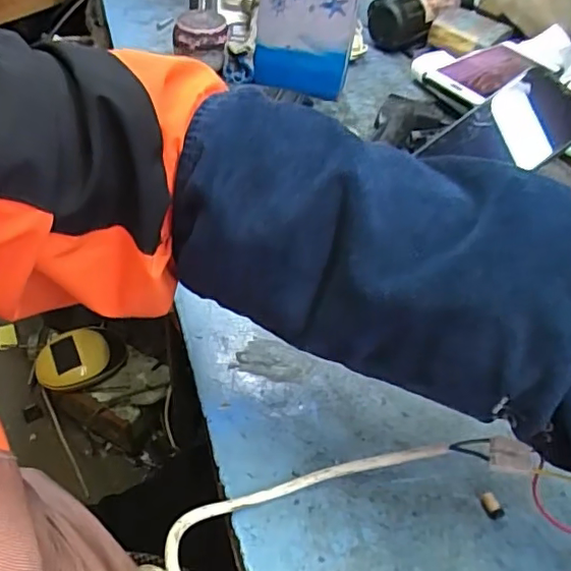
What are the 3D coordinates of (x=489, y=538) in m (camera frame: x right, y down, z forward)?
(0.115, 0.145, 0.345)

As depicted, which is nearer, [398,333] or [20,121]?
[20,121]

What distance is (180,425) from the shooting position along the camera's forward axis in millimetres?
1130

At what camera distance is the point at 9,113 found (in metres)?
0.220

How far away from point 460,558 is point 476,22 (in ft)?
2.053

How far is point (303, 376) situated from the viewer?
40.5 cm

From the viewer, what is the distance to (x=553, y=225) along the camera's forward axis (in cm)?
24.1

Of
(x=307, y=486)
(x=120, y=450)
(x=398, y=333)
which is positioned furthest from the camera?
(x=120, y=450)

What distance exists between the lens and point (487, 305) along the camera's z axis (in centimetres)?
22.6

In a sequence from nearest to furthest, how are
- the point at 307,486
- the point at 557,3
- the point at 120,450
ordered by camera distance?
the point at 307,486, the point at 557,3, the point at 120,450

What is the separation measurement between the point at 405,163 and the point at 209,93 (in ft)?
0.320

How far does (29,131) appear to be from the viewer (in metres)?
0.223

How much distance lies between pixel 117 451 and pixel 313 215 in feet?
3.523

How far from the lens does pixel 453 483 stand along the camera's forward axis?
365 millimetres

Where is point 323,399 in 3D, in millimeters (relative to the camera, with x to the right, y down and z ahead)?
(25, 76, 396)

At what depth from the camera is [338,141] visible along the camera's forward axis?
0.265 meters

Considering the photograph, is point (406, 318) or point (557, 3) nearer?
point (406, 318)

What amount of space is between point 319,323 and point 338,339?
1.1 centimetres

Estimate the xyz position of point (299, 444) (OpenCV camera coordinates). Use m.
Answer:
(0.009, 0.100, 0.370)

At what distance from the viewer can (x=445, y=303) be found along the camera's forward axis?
22.8 cm

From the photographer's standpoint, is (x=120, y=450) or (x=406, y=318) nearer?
(x=406, y=318)

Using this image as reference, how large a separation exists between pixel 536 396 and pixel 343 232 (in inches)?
3.78
